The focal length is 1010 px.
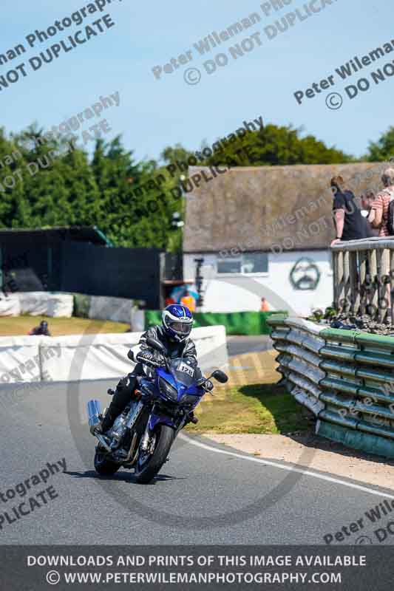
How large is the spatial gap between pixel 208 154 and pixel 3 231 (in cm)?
975

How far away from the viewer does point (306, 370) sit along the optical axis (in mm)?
14141

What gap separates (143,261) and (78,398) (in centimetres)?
2590

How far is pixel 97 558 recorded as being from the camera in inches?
254

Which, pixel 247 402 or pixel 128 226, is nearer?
pixel 247 402

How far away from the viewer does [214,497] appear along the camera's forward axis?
339 inches

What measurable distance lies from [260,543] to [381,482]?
3.01m

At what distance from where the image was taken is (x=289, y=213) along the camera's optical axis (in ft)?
168

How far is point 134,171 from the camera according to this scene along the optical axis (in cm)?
7244

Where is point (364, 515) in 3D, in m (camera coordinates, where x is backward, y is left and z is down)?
(-7.76, -1.28, 1.68)

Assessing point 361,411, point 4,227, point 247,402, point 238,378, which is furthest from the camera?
point 4,227

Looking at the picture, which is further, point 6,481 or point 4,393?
point 4,393

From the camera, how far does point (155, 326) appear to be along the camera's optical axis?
959 centimetres

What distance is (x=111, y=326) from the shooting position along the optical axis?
39.7 m

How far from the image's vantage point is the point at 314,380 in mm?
13250

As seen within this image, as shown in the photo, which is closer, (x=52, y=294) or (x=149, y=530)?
(x=149, y=530)

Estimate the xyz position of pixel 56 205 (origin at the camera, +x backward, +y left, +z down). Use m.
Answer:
(-68.19, 9.45, -6.09)

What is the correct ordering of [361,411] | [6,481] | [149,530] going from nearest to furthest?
[149,530] → [6,481] → [361,411]

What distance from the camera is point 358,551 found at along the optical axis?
664 cm

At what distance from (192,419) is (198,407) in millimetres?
7464

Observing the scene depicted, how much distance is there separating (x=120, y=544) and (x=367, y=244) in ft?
23.7

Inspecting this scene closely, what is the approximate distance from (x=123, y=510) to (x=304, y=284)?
41.0 metres

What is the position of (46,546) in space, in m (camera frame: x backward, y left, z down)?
(-6.82, 1.01, 1.69)
